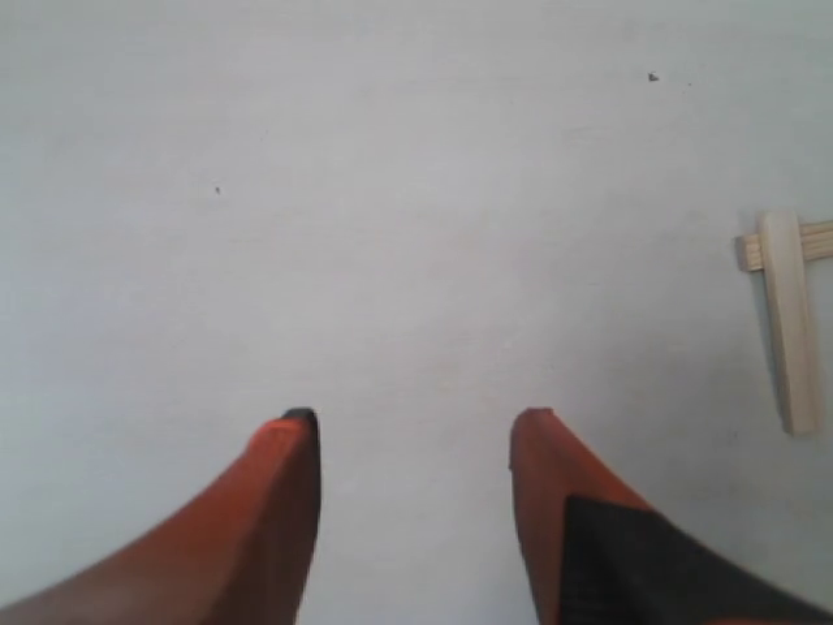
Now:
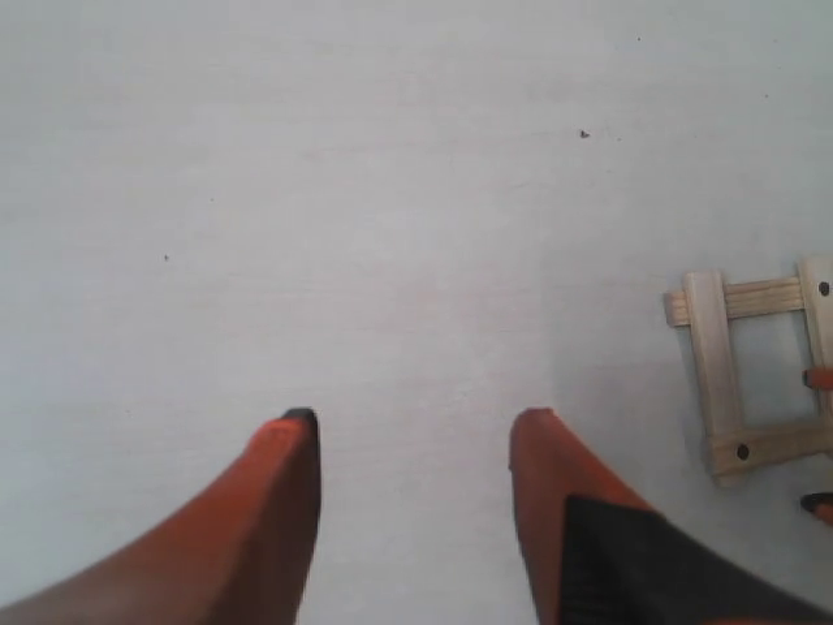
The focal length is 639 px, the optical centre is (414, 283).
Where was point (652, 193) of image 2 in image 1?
[726, 132]
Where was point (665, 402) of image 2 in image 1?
[736, 350]
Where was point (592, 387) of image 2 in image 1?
[660, 333]
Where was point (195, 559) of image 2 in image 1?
on the gripper
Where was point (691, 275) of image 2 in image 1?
[767, 218]
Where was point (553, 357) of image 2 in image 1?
[619, 302]
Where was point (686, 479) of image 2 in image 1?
[756, 428]
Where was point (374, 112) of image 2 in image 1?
[434, 49]
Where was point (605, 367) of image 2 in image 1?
[674, 313]
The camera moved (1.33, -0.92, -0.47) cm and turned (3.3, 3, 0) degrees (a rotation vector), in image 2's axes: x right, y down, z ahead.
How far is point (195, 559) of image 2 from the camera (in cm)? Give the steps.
In image 1: it moves with the camera, so can't triangulate
Depth by eye ≈ 7.0 cm
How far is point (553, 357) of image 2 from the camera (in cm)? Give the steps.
In image 1: (619, 302)
Lens distortion: small
Without the rotation = (619, 302) rotated by (-3.3, -3, 0) degrees = (583, 338)
Shift in x = 583 - 553 = 30 px
Pixels from centre = 583 - 414 = 169 px
Depth = (focal length · move right - pixels from centre · move ahead) / shift = (639 · 1.33 - 169 · (-0.47)) / 30 = (849.87 - (-79.43)) / 30 = 929.3 / 30 = 31.0 cm
